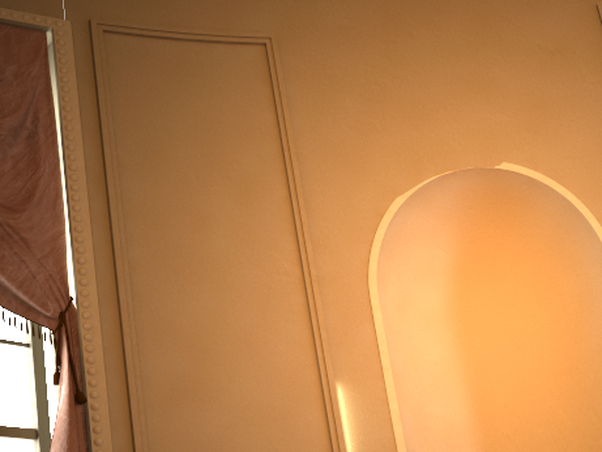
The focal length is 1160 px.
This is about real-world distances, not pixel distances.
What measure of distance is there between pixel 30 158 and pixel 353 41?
1375mm

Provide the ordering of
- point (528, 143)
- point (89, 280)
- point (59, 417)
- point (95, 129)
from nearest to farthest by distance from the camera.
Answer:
point (59, 417), point (89, 280), point (95, 129), point (528, 143)

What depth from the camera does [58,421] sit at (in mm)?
3682

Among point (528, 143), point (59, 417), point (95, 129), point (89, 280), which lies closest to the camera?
point (59, 417)

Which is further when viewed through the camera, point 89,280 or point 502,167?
point 502,167

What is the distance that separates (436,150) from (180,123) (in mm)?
971

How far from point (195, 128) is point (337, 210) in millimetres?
596

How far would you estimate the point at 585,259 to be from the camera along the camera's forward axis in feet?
14.7

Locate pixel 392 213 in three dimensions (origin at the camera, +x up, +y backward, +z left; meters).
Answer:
(0.05, -4.38, -0.34)

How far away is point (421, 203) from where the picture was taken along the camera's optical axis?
455 cm

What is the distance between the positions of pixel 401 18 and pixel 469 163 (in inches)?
27.8

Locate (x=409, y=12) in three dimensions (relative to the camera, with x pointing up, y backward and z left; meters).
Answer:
(0.87, -4.80, -0.45)

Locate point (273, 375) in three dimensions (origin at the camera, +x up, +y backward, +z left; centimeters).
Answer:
(-51, -402, 9)

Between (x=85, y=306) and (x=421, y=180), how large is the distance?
4.43 ft

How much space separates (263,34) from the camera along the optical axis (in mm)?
4627

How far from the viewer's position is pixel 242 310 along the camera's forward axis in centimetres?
410

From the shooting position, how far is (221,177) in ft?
14.2

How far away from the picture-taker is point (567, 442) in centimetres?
440

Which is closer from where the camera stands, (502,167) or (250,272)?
(250,272)

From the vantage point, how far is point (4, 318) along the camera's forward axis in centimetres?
380

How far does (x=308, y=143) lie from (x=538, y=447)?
1.48m

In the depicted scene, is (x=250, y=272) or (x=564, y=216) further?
(x=564, y=216)

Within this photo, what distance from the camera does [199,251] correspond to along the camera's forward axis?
4.16 m
